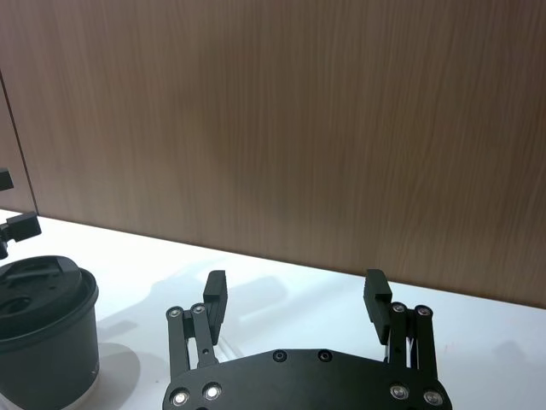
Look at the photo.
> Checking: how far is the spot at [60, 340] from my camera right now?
approximately 22.8cm
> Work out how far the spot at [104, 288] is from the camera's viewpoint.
approximately 41.9cm
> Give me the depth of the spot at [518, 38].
approximately 30.4cm
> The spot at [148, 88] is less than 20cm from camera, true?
no
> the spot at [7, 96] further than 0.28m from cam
yes
